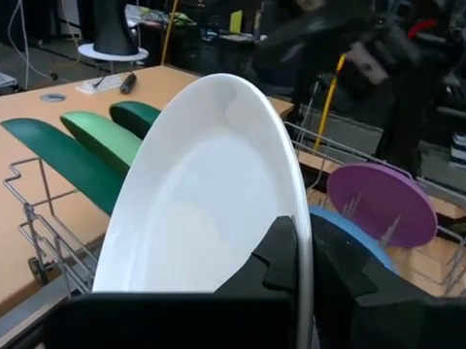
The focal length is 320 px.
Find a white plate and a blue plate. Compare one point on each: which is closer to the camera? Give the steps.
White plate: pixel (214, 182), depth ≈ 18.5 cm
Blue plate: pixel (362, 237), depth ≈ 32.0 cm
Compare the depths: 18.5 < 32.0
Closer: white plate
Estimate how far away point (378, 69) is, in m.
0.234
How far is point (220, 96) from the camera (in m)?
0.175
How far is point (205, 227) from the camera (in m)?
0.181
